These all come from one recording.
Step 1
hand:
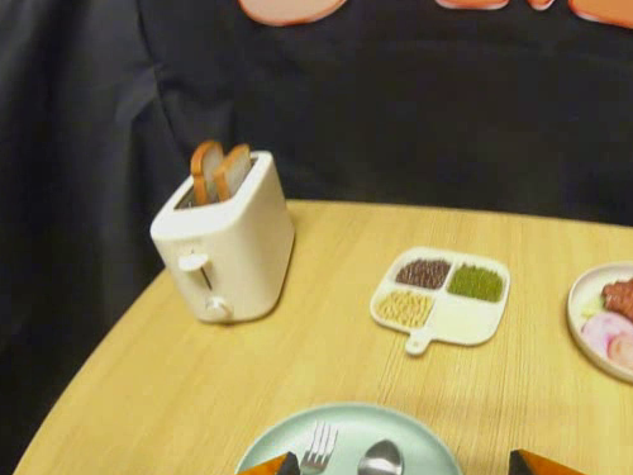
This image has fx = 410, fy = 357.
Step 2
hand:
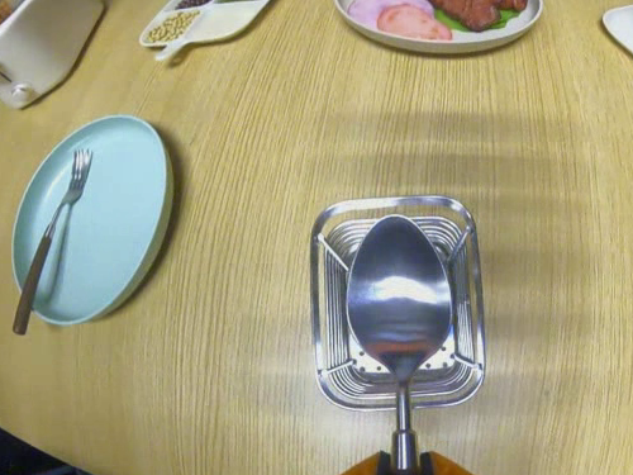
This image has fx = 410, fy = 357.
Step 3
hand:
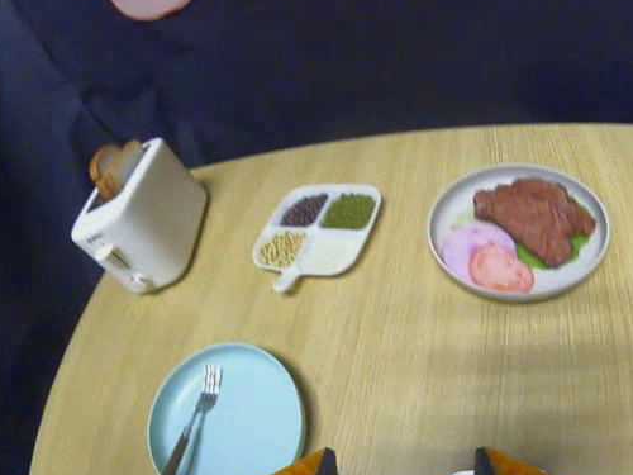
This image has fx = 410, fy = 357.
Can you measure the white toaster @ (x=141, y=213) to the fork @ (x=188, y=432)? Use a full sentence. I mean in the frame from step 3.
The actual distance between the white toaster @ (x=141, y=213) and the fork @ (x=188, y=432) is close to 32.4 cm.
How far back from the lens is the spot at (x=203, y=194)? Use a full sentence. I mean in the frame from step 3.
Looking through the camera, the spot at (x=203, y=194) is about 71.6 cm away.
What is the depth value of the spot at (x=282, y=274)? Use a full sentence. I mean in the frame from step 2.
The distance from the camera to the spot at (x=282, y=274) comes out to 29.0 cm.
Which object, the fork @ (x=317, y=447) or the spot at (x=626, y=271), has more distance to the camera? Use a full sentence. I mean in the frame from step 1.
Of the fork @ (x=317, y=447) and the spot at (x=626, y=271), the more distant from the viewpoint is the spot at (x=626, y=271).
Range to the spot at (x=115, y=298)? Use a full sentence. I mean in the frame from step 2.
The scene depth at the spot at (x=115, y=298) is 29.1 cm.
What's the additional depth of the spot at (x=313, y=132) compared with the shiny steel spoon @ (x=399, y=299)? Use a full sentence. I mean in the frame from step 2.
Relative to the camera, the spot at (x=313, y=132) is deeper than the shiny steel spoon @ (x=399, y=299) by 17.5 cm.
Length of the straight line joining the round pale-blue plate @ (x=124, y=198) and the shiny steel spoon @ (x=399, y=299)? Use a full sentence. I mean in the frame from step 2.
Between the round pale-blue plate @ (x=124, y=198) and the shiny steel spoon @ (x=399, y=299), the distance is 28.5 cm.
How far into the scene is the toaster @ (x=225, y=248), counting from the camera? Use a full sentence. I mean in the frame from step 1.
Relative to the camera, the toaster @ (x=225, y=248) sits at a depth of 45.4 cm.
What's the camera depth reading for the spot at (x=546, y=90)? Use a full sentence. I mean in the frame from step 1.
The spot at (x=546, y=90) is at a depth of 54.5 cm.
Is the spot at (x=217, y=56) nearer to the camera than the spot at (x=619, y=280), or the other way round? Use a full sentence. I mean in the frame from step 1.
Looking at the spot at (x=619, y=280) and the spot at (x=217, y=56), what sits nearer the lens is the spot at (x=619, y=280).
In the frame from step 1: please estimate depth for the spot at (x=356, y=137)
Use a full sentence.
The spot at (x=356, y=137) lies at roughly 75.9 cm from the camera.
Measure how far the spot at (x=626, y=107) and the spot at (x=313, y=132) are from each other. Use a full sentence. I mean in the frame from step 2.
The vector from the spot at (x=626, y=107) to the spot at (x=313, y=132) has a length of 26.6 cm.
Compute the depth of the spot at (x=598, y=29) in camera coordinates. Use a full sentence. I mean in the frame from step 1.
The camera is separated from the spot at (x=598, y=29) by 43.7 cm.
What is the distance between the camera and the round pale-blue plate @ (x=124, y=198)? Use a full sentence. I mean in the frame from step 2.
The image puts the round pale-blue plate @ (x=124, y=198) at a depth of 33.8 cm.
